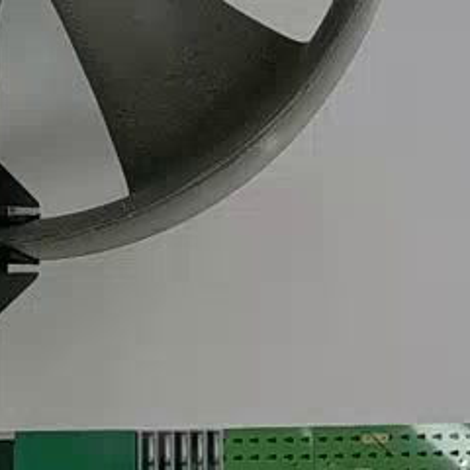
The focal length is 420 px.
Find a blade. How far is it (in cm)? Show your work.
Pixel: (187, 63)
Opposite edges: (99, 97), (267, 27)
Size in the image = √((267 - 99)² + (97 - 27)²) = 182 px
Actual size ≈ 6.8 cm
Depth = focal length · actual size / size in the image = 420 · 6.8 / 182 = 15.7 cm
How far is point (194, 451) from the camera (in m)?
1.07
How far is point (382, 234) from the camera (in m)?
0.40
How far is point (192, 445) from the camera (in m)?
1.07
